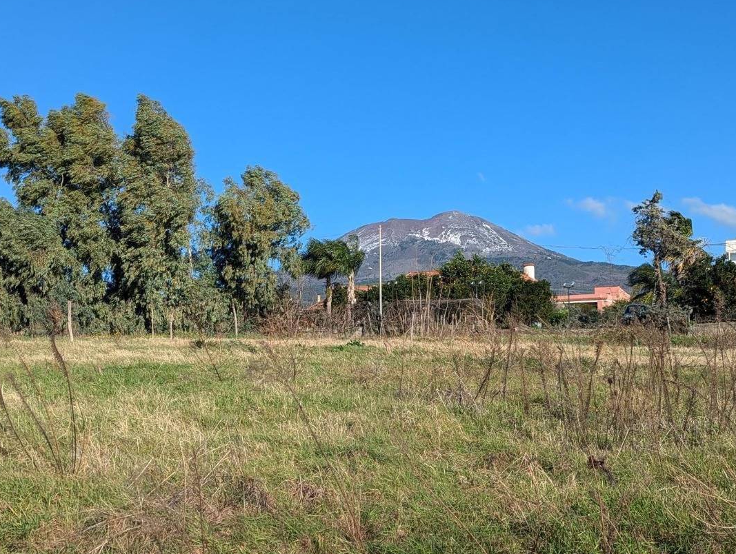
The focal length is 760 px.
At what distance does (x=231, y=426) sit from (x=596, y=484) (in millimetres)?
3486

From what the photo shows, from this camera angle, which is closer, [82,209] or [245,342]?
[245,342]

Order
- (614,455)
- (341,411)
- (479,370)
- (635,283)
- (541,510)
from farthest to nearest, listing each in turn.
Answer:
(635,283) → (479,370) → (341,411) → (614,455) → (541,510)

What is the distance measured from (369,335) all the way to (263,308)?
14006 millimetres

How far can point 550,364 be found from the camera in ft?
26.7

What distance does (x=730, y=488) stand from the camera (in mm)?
4468

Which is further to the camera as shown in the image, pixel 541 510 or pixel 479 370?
pixel 479 370

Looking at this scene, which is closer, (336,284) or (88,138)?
(88,138)

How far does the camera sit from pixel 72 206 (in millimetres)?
33746

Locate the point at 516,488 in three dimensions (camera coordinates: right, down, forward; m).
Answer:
(0.89, 1.26, 4.50)

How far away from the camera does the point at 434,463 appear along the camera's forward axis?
209 inches

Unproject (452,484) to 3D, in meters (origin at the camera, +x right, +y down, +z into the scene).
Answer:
(0.53, 1.30, 4.73)

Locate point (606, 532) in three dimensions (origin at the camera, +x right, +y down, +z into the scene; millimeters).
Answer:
(991, 1064, 3128)

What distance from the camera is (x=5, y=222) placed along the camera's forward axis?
3188 centimetres

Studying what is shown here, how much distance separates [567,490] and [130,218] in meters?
31.3

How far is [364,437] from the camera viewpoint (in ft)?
20.2

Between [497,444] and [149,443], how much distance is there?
271 cm

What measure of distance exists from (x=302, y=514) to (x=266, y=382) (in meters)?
5.48

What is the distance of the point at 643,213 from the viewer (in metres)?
33.4

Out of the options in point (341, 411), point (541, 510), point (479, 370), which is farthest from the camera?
point (479, 370)

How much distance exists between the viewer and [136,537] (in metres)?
3.90

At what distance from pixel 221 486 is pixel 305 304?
21860 mm

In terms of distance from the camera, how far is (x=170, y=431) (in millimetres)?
6258
